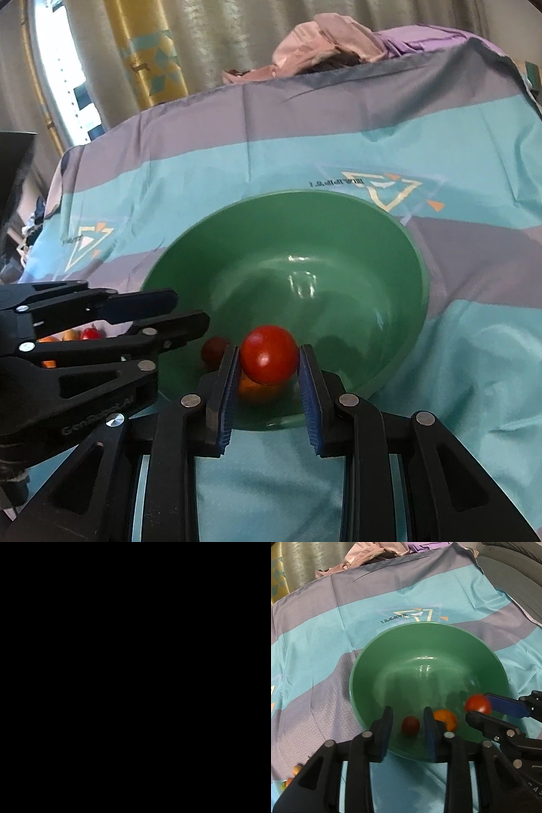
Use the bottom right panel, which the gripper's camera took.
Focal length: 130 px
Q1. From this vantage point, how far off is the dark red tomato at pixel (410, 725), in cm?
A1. 15.8 cm

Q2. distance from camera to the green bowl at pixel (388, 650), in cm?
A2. 20.8 cm

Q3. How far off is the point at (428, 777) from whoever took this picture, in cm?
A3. 12.3 cm

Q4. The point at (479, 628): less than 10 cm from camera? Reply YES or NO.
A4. NO

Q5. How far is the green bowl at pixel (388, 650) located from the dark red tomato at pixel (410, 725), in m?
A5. 0.123 m

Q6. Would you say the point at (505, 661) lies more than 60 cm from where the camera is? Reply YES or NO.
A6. NO

